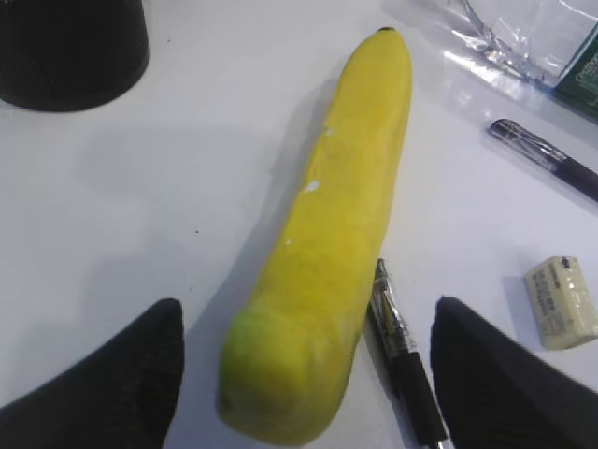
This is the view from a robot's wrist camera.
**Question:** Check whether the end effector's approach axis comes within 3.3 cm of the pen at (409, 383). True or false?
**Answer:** False

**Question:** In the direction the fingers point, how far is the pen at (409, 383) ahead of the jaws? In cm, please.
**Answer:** 3.0 cm

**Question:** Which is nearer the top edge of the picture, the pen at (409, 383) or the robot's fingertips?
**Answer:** The robot's fingertips

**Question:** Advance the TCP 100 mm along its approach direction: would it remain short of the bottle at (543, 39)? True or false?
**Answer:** True

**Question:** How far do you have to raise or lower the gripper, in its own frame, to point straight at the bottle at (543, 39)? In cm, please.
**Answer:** Up by 6.8 cm

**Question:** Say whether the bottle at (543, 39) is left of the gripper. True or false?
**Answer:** False

